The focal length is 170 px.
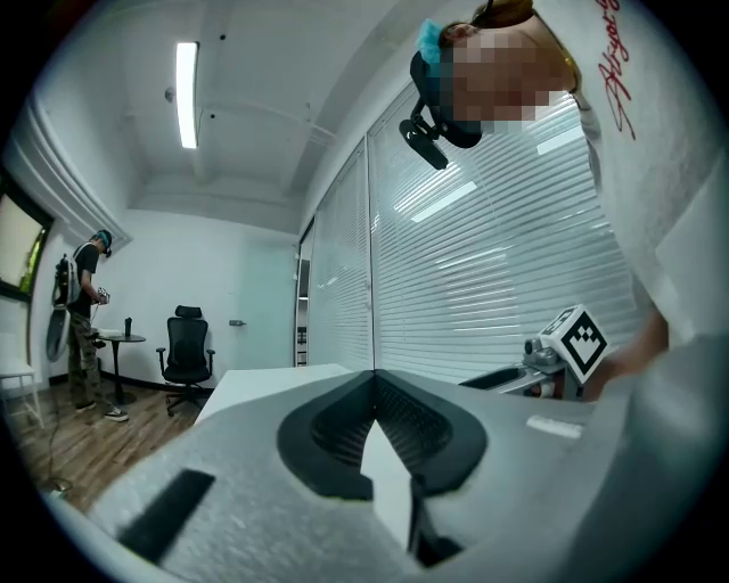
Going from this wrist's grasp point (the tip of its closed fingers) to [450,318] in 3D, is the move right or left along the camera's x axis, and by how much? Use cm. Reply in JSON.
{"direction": "right", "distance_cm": 22.4}

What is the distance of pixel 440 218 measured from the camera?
1.800 ft

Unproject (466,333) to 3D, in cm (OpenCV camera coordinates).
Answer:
(26.1, 12.8, 43.7)

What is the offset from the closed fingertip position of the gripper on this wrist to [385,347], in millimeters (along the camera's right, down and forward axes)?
(45, 197, 576)

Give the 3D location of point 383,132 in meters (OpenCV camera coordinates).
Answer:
(0.071, -1.053, 0.931)

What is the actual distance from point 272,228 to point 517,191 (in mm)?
3170

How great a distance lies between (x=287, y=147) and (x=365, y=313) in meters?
2.898

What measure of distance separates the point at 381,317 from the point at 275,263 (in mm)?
2441

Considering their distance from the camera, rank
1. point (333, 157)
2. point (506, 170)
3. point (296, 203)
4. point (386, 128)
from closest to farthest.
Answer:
point (506, 170), point (386, 128), point (333, 157), point (296, 203)

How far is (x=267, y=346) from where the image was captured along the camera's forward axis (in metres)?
2.202

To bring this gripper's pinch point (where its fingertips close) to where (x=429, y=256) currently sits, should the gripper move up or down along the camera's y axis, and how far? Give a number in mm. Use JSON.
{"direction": "up", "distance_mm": 159}

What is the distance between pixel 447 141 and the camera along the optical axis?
1.725 feet

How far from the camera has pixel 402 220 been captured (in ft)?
2.292

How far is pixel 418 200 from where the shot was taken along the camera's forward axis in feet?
2.088

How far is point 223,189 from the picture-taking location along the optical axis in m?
2.189

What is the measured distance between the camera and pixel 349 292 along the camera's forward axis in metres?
0.977

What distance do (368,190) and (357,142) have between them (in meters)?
0.728

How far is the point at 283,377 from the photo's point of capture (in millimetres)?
753

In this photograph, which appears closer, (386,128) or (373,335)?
(373,335)

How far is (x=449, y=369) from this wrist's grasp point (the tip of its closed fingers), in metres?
0.454

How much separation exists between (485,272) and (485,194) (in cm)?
23.9

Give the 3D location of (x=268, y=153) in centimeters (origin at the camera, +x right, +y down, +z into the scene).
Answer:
(-168.4, -217.1, 209.3)

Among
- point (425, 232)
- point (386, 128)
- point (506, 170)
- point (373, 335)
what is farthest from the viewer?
point (386, 128)

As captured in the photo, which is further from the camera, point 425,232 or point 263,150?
point 263,150

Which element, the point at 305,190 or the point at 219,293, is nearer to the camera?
the point at 219,293

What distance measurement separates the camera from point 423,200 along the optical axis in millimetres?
617

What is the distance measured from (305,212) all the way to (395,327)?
8.877 feet
